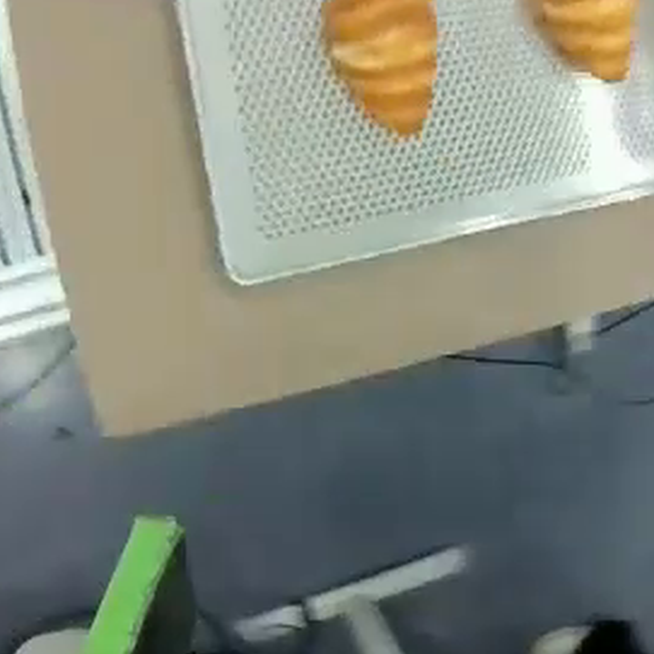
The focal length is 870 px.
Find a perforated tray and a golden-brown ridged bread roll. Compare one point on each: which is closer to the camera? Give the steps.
Perforated tray: at (529, 138), depth ≈ 65.8 cm
Golden-brown ridged bread roll: at (380, 20), depth ≈ 54.5 cm
Depths: 54.5 < 65.8
Closer: golden-brown ridged bread roll
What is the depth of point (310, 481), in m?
1.715
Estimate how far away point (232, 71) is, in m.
0.561
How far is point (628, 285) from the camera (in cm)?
73.3
